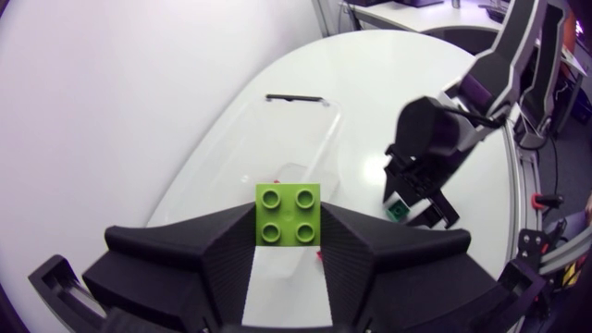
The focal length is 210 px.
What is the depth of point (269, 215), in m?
0.097
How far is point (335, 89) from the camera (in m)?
0.595
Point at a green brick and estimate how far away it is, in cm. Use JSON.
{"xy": [287, 202], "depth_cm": 9.9}
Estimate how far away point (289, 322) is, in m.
0.271
